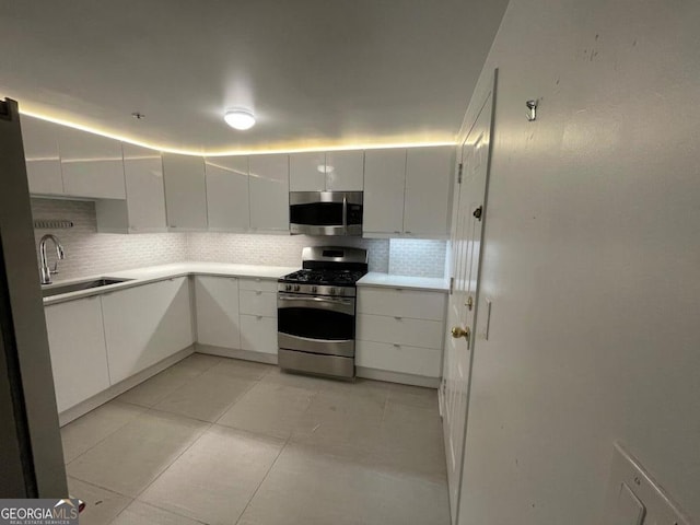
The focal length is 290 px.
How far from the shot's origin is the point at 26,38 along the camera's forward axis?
1222 millimetres

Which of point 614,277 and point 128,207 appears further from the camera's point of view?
point 128,207

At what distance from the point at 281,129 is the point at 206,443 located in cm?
244

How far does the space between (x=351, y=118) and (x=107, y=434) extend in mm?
2886

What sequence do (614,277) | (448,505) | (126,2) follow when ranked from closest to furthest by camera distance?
(614,277) → (126,2) → (448,505)

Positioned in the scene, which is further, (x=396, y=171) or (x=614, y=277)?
(x=396, y=171)

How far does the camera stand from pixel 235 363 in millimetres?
3143

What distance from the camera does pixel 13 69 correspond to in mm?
1458

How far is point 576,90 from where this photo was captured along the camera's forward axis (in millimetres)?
502

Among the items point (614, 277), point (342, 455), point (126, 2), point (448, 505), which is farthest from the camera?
point (342, 455)

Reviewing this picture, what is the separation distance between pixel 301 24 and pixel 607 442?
1.49m

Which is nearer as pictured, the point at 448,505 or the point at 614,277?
the point at 614,277

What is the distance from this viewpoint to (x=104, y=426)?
7.00 feet

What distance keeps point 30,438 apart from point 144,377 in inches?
90.4

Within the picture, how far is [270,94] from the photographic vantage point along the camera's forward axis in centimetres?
173

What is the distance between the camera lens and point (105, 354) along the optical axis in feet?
7.63

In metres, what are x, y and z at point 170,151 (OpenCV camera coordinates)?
(-1.99, -1.23, 3.16)

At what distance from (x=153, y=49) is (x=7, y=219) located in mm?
1006

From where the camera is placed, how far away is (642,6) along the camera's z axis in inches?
13.7

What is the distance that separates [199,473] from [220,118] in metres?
2.39

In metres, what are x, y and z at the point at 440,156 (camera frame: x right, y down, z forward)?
(0.82, -0.96, 2.60)

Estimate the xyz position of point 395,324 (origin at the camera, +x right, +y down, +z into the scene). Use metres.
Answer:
(0.42, 0.58, 2.67)

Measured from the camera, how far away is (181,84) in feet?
5.31
